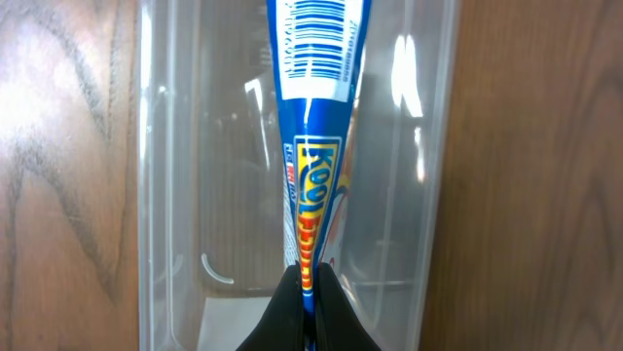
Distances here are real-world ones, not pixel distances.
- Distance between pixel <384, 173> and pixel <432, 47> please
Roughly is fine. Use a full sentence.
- A string stretched from pixel <384, 173> to pixel <432, 47> would measure 11 cm.
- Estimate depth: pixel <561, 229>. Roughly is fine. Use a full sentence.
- The camera's distance to pixel <561, 229> comes out to 30 cm.
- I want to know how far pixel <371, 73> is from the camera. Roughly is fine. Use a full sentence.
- The photo places pixel <371, 73> at a depth of 24 cm.
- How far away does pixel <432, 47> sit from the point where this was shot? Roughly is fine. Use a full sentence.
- Judging by eye, pixel <432, 47> is 25 cm from the camera.
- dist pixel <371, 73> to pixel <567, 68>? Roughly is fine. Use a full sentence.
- Taking depth into account, pixel <371, 73> and pixel <567, 68> are 19 cm apart.
